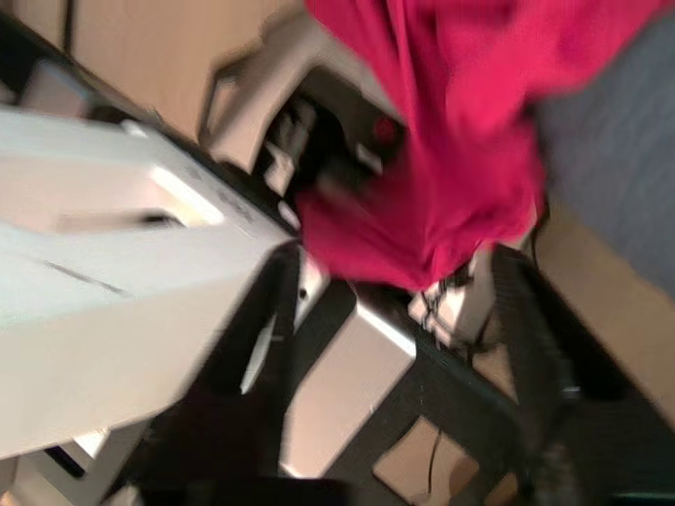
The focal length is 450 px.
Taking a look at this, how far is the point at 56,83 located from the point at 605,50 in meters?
0.369

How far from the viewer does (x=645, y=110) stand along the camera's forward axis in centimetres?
17.0

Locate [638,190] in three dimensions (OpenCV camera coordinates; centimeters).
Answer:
(13.0, -2.7, 18.7)

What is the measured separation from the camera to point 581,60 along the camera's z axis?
16.4 centimetres

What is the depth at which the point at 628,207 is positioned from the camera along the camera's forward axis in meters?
0.195

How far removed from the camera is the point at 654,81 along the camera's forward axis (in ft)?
0.537

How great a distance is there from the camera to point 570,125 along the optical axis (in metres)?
0.191

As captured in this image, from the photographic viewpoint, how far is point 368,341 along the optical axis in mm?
284

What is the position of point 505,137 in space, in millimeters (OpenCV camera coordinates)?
(78, -54, 207)

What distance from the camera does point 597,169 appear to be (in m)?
0.195

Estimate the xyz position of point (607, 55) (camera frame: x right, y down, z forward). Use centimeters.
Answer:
(10.1, -7.4, 16.4)

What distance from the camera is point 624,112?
0.174 meters

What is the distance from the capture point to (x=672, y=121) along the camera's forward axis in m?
0.166
